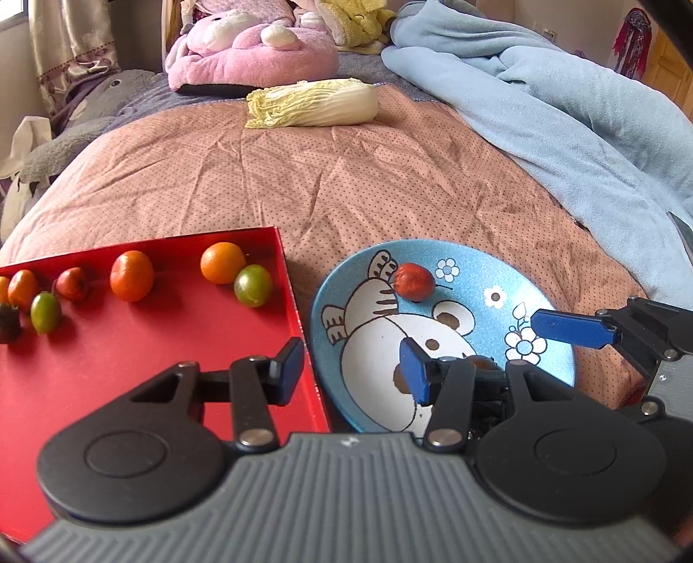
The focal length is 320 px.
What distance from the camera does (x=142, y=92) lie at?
91.2 cm

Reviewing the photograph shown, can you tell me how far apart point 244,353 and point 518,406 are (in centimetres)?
18.7

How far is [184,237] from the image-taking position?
239 millimetres

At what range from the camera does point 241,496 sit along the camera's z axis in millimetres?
43

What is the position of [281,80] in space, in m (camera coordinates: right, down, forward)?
(-0.126, -0.334, 0.503)

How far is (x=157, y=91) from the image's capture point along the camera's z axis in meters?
0.598

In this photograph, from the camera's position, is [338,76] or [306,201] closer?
[306,201]

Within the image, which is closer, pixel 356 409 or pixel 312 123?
pixel 356 409

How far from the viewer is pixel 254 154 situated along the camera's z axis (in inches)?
15.59

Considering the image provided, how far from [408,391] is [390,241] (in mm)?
132

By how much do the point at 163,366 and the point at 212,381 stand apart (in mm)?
137

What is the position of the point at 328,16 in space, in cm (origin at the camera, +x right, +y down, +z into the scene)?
(-8.5, -91.3, 91.7)

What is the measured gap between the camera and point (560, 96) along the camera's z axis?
0.433 m

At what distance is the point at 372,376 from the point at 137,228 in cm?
27.4

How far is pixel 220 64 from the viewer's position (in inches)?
19.43

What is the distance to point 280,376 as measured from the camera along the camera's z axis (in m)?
0.101

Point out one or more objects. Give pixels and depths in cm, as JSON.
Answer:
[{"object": "pale blue blanket", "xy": [563, 108], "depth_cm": 44.9}, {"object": "pink dotted bedspread", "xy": [303, 182], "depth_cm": 36.5}, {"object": "napa cabbage", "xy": [312, 104], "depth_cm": 44.4}, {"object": "red tray", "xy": [130, 355], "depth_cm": 18.9}]

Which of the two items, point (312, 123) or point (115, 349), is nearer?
point (115, 349)
